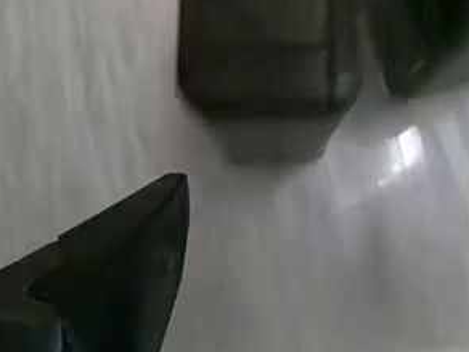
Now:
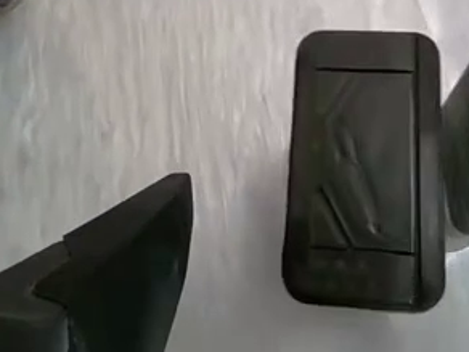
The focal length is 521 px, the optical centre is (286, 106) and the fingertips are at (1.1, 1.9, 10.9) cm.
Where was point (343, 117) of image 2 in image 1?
out of view
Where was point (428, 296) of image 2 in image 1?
[341, 98]
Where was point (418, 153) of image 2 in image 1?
out of view
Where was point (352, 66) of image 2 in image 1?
out of view
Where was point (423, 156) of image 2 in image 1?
out of view
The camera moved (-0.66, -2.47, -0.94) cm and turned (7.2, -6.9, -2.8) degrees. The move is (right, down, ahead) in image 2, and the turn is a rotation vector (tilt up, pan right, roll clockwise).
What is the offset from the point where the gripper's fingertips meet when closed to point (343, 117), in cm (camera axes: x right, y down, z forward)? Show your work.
Match in image 1: out of view, so can't triangulate
Depth by eye ≈ 10.5 cm
Right of the camera = (x − centre x) × depth / focal length = (343 − 286) × 10.5 / 521 = 1.1 cm
Down from the camera = (y − centre y) × depth / focal length = (117 − 106) × 10.5 / 521 = 0.2 cm
From the fingertips = (right, down, depth) − fingertips = (1.1, 0.2, 10.5) − (1.1, 1.9, 10.9) = (0.0, -1.7, -0.4) cm
Between the fingers? maybe
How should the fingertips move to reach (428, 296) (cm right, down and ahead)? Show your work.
Match in image 1: (341, 98)
Lens distortion: small
Corrected for the turn = (341, 98) rotated by (-7.2, 6.9, 2.8) degrees = (405, 169)
Parallax in y = 169 − 296 = -127 px
Pixels from centre = 169 − 106 = 63 px
Depth = (focal length × move down − pixels from centre × move ahead) / parallax = (521 × (-2.47) − 63 × (-0.94)) / (-127) = (-1286.87 − (-59.22)) / (-127) = -1227.65 / (-127) = 9.7 cm
Right of the camera = (x − centre x) × depth / focal length = (428 − 286) × 9.7 / 521 = 2.6 cm
Down from the camera = (y − centre y) × depth / focal length = (296 − 106) × 9.7 / 521 = 3.5 cm
From the fingertips = (right, down, depth) − fingertips = (2.6, 3.5, 9.7) − (1.1, 1.9, 10.9) = (1.5, 1.6, -1.2) cm
Between the fingers? maybe
